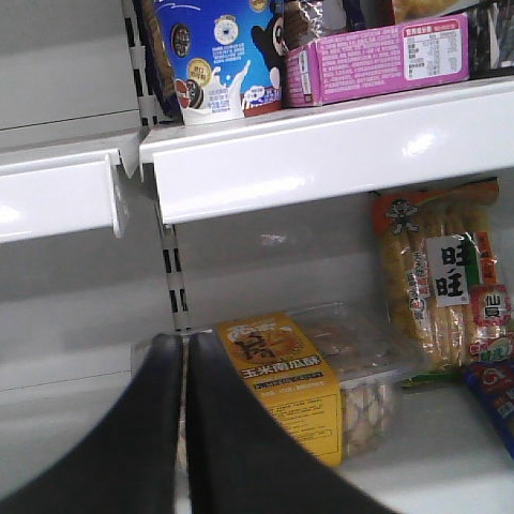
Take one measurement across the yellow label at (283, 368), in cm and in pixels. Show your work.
True size: about 14.4 cm
Endpoints: (243, 319), (342, 441)
Apparent size = sqrt((342 - 243)^2 + (441 - 319)^2) = 157 px
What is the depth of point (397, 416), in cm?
43.5
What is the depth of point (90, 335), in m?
0.602
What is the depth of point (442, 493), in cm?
39.4
